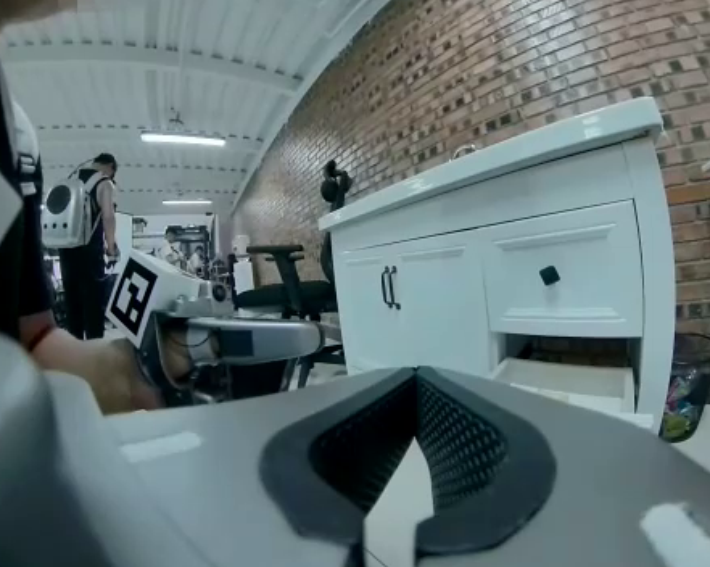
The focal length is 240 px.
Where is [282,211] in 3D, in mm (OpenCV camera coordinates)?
(-927, -870, 3002)

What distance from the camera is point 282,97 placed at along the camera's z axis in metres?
2.68

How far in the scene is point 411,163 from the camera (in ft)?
3.71

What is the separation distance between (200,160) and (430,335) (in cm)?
495.6

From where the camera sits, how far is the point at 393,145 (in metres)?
1.22

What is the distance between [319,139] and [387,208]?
5.728ft

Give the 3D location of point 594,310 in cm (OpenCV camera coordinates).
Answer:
(37.5, 5.7, 27.3)

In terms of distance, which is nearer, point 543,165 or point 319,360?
point 543,165

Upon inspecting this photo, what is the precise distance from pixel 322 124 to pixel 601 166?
2.16m

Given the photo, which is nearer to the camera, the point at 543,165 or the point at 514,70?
the point at 543,165

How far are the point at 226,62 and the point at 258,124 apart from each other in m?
1.28

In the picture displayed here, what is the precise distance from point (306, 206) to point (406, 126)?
56.45 inches

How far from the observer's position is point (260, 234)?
4308 millimetres

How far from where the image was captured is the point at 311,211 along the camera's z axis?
2.25 m

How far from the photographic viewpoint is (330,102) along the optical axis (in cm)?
174.6

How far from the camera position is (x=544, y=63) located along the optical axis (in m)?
0.48

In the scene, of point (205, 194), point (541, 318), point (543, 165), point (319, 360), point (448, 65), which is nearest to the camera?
point (543, 165)

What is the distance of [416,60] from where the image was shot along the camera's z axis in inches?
37.64

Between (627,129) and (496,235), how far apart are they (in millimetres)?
289

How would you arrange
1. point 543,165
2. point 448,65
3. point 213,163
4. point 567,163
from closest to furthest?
point 567,163
point 543,165
point 448,65
point 213,163

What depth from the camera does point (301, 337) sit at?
0.20 m

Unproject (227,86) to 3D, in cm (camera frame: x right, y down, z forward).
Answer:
(-174.8, -235.6, 243.6)

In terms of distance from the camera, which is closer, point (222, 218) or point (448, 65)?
point (448, 65)
